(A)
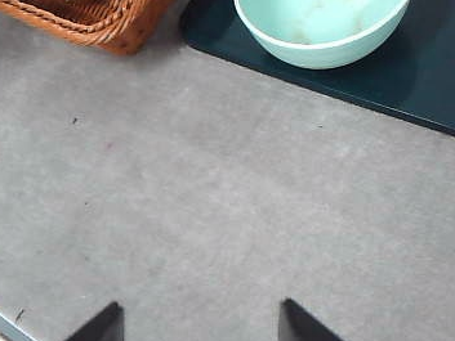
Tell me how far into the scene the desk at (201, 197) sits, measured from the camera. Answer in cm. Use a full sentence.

The camera sees the desk at (201, 197) at a depth of 40.8 centimetres.

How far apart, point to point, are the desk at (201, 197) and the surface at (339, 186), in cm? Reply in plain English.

Straight-line distance, the desk at (201, 197) to the surface at (339, 186): 9.5 centimetres.

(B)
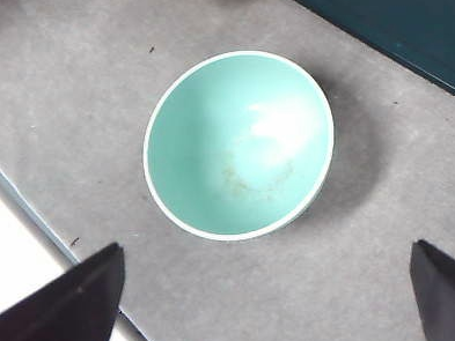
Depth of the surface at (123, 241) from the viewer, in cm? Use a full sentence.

The camera sees the surface at (123, 241) at a depth of 38.4 centimetres.

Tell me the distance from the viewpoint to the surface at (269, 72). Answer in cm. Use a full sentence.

In this image, the depth of the surface at (269, 72) is roughly 33.1 centimetres.

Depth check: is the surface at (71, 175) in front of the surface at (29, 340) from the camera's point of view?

no

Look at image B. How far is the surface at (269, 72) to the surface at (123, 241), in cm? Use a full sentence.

A straight line from the surface at (269, 72) to the surface at (123, 241) would be 16.0 centimetres long.

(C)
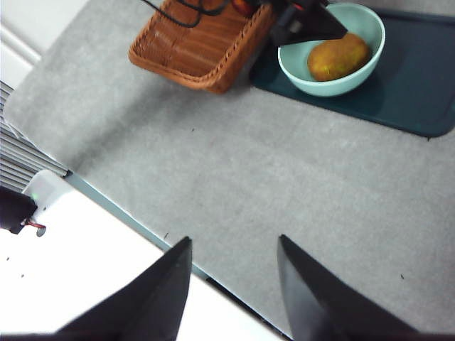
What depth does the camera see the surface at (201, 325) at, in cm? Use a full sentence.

The camera sees the surface at (201, 325) at a depth of 35.6 centimetres.

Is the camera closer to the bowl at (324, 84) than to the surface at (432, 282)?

no

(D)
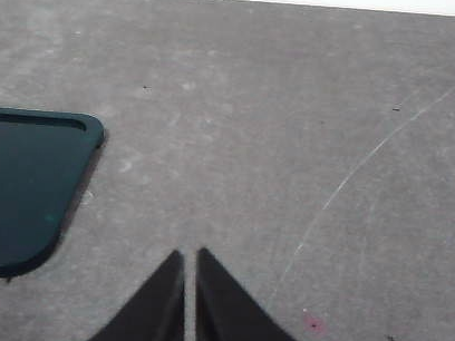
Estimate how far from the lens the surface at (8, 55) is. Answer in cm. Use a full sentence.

From the viewpoint of this photo, the surface at (8, 55) is 48.0 centimetres away.

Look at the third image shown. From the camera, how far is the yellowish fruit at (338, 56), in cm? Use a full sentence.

As far as I can tell, the yellowish fruit at (338, 56) is 37.8 centimetres from the camera.

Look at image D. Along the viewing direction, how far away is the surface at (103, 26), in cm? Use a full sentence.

Measured from the camera, the surface at (103, 26) is 56.6 centimetres away.

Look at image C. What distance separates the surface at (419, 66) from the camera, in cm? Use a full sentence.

Along the camera's viewing axis, the surface at (419, 66) is 38.1 centimetres out.

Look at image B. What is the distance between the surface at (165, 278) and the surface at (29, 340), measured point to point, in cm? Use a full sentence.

distance from the surface at (165, 278) to the surface at (29, 340) is roughly 28.2 centimetres

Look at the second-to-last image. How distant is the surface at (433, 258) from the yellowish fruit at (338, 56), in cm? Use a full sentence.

The 3D distance between the yellowish fruit at (338, 56) and the surface at (433, 258) comes to 23.8 centimetres.

